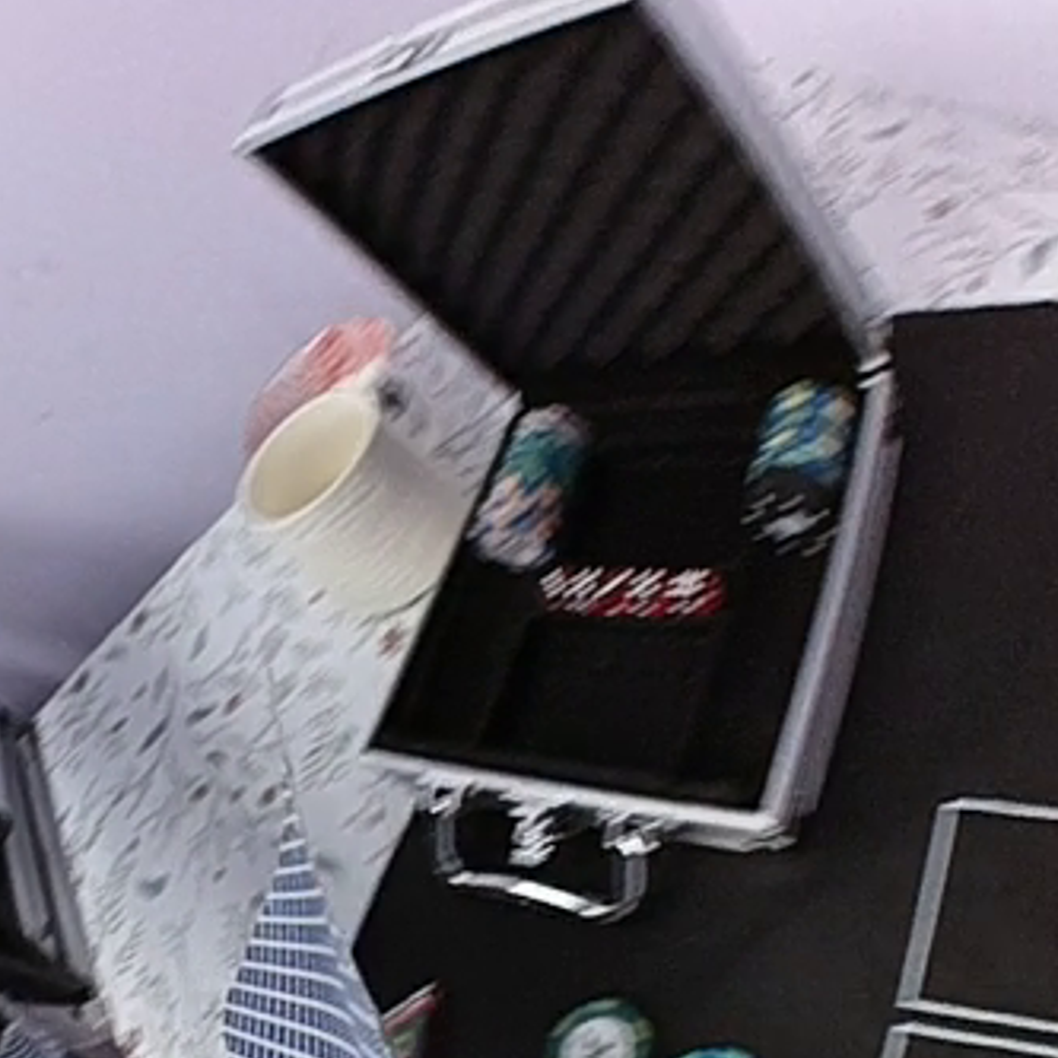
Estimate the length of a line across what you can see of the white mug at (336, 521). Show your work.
Real size ≈ 8.0 cm
Edges: (294, 557), (416, 455)
Size in the image = √((416 − 294)² + (557 − 455)²) = 159 px
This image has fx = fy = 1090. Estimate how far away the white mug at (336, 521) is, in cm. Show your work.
Distance from the camera = focal length × real size / size in the image = 1090 × 8.0 / 159 = 54.8 cm
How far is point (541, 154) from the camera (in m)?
0.38
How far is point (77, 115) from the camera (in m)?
0.63
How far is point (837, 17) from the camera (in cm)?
53.3
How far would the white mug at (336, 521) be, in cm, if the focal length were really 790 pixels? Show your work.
Distance from the camera = focal length × real size / size in the image = 790 × 8.0 / 159 = 39.7 cm
